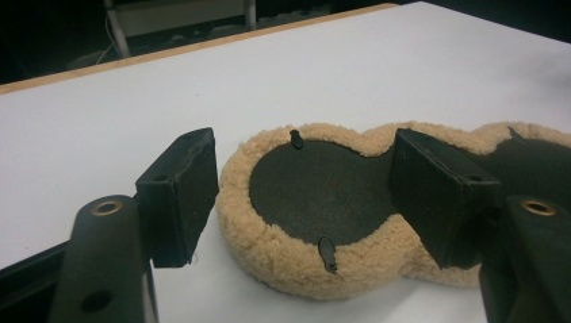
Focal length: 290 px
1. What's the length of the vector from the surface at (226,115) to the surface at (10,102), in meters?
0.230
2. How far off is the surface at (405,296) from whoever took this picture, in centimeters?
16.5
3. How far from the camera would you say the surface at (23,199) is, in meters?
0.207
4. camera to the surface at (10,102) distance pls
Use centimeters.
30.6
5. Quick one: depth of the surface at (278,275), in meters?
0.156
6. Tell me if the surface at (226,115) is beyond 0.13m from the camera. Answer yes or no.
yes
